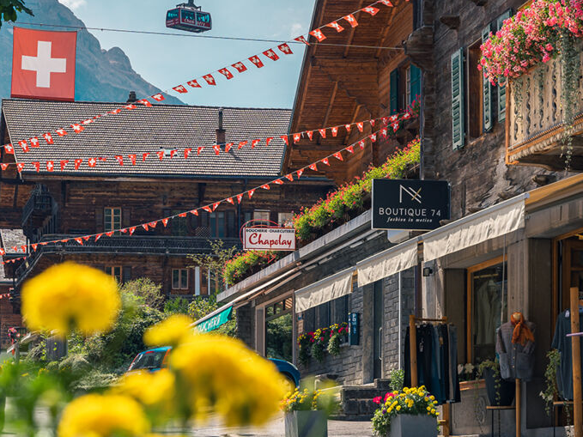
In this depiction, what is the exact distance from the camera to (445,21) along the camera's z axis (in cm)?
2069

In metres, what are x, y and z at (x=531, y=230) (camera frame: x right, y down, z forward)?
(3.06, 0.15, 17.64)

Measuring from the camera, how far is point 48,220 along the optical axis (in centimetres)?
5364

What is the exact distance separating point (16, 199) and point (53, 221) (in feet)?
23.2

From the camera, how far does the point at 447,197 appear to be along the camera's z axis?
20766 millimetres

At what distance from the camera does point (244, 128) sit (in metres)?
56.8

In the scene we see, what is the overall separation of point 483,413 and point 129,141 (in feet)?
122

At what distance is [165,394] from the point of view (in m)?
2.22

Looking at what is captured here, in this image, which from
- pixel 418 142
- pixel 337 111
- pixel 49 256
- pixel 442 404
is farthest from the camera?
pixel 49 256

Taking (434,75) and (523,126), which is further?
(434,75)

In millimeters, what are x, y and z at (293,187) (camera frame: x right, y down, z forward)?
(63, -1176, 51837)

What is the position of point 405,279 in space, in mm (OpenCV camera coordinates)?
(1951, 1041, 23506)

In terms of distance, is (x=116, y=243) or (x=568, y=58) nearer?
(x=568, y=58)

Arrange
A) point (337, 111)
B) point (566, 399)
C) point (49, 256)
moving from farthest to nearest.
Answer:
point (49, 256) > point (337, 111) > point (566, 399)

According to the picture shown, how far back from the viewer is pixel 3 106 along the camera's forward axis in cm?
5391

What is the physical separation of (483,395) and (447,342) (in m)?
2.39

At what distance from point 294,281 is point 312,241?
3.42 metres

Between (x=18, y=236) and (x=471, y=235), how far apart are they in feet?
209

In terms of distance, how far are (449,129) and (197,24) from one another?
39.4m

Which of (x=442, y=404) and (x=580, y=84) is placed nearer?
(x=580, y=84)

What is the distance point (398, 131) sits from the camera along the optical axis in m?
24.5

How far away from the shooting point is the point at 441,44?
21315mm

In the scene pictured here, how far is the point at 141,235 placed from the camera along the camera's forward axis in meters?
51.2
